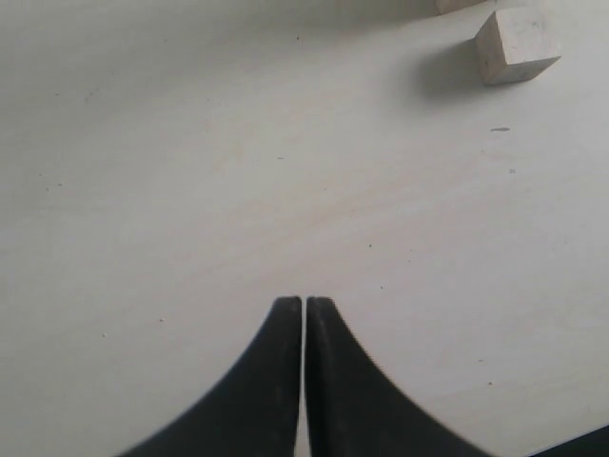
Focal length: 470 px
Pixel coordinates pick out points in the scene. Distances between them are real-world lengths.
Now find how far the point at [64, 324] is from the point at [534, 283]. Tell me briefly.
Estimated: 33.1 centimetres.

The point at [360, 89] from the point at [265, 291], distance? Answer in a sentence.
I'd say 16.5 centimetres.

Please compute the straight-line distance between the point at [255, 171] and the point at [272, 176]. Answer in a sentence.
The distance is about 1.3 centimetres.

